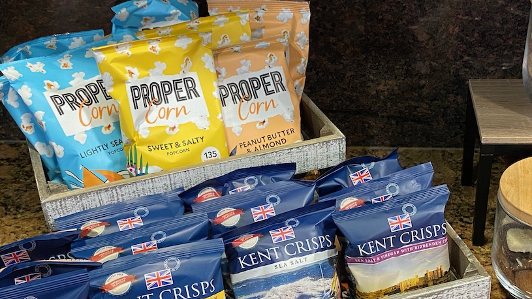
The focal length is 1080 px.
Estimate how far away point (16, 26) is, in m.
1.16
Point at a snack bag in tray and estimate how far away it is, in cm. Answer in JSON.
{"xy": [166, 102], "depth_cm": 103.6}
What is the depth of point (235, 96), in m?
1.07
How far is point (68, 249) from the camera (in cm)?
93.2
